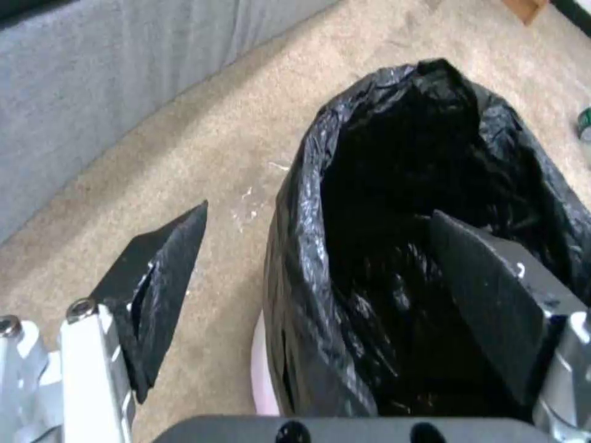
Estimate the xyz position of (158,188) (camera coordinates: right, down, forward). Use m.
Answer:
(-0.194, -0.034, 0.428)

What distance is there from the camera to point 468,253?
10.1cm

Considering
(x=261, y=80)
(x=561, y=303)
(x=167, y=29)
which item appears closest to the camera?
(x=561, y=303)

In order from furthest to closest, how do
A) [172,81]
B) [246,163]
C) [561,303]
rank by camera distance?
[246,163] → [172,81] → [561,303]

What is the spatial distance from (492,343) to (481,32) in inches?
43.61

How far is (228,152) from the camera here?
489mm

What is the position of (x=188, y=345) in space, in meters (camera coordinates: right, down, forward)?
(-0.131, 0.116, 0.371)

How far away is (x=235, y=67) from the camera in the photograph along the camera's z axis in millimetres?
558

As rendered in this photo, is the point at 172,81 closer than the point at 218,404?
No

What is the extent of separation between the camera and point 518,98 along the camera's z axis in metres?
0.869

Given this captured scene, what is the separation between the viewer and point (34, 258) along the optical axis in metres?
0.350

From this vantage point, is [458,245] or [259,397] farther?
[259,397]

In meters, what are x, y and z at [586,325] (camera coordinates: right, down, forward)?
(0.067, 0.018, 0.068)

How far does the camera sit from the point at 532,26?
1.094 metres

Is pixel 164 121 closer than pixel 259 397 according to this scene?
No

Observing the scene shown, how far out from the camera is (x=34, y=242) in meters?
0.356

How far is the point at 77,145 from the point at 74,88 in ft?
0.197

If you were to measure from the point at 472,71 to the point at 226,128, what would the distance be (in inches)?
28.75

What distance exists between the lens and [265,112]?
21.54 inches

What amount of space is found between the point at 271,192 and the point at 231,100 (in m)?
0.154

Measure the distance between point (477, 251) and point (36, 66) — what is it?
35.7 cm

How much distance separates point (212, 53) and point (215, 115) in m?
0.074

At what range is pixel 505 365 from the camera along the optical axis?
3.38 inches
